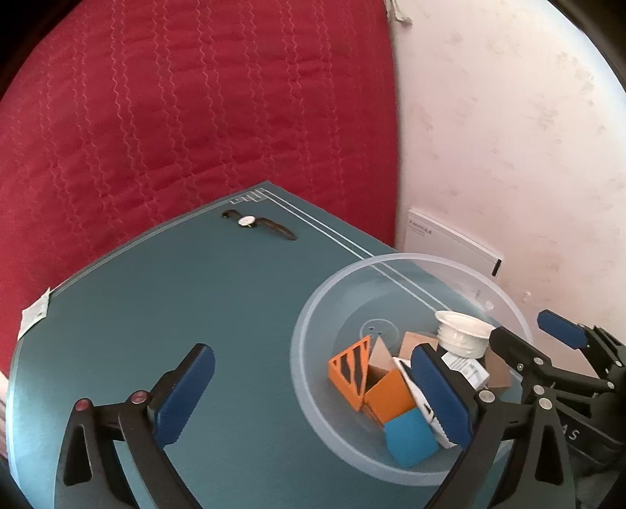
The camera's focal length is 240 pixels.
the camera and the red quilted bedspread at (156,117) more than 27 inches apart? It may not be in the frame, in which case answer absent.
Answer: nope
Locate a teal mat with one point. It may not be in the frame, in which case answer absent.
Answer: (156,313)
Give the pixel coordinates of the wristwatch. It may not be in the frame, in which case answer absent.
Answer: (247,221)
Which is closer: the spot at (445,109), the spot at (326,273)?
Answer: spot at (326,273)
